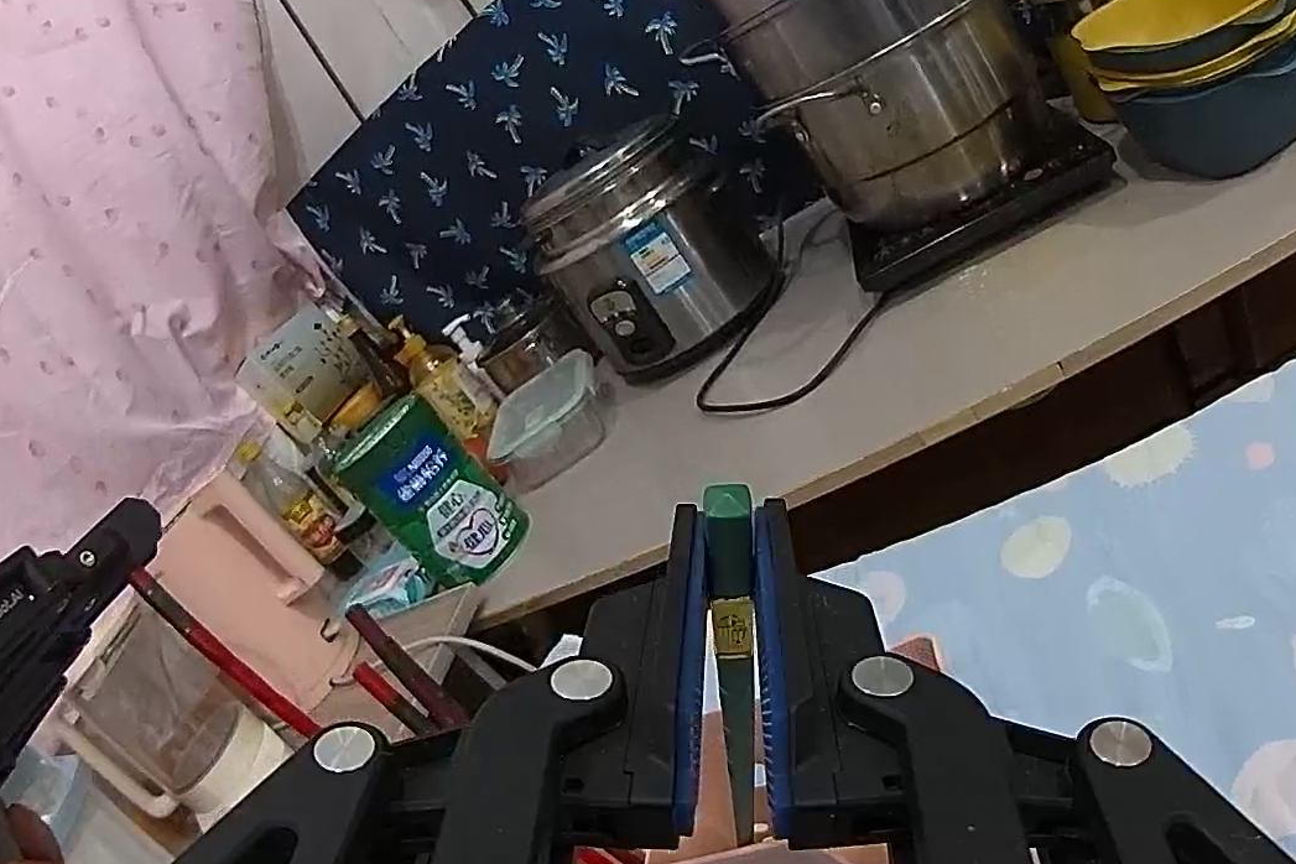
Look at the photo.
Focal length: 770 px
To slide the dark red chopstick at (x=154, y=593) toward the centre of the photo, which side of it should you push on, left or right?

left

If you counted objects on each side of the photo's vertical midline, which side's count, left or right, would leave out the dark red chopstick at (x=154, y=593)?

right

